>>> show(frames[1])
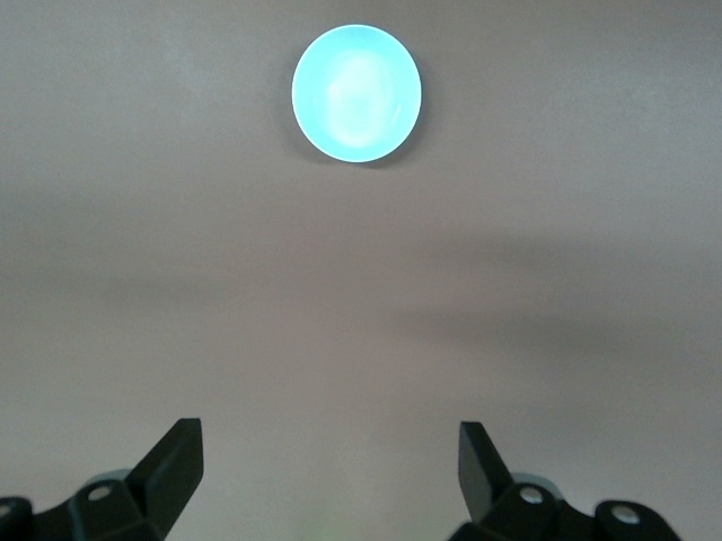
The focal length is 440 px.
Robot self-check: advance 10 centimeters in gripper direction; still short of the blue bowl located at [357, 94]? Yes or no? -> yes
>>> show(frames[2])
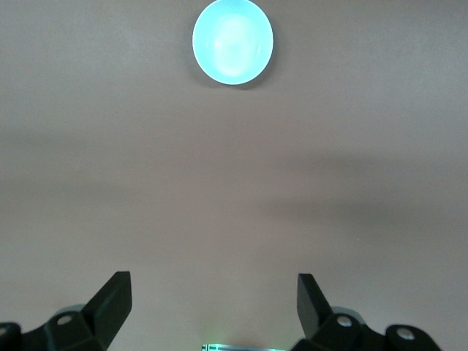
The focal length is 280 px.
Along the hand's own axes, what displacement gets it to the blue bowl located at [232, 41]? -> right 0.8 centimeters, up 24.2 centimeters and forward 32.0 centimeters
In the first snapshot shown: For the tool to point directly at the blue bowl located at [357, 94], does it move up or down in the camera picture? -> up
